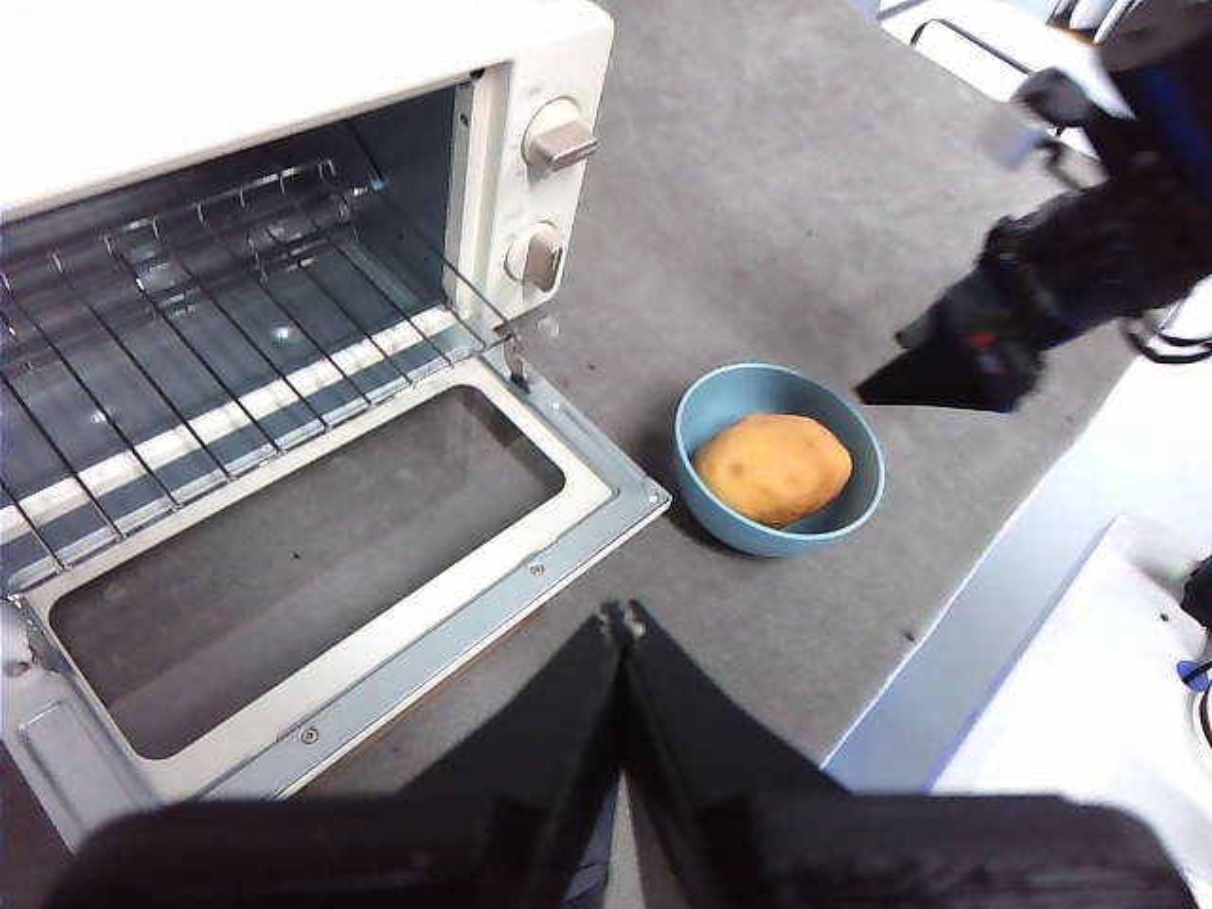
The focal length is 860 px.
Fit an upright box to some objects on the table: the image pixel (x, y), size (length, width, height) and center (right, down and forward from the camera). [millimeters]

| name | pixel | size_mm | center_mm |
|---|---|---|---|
| blue bowl | [726, 394] | [119, 119, 55] | [89, 11, 498] |

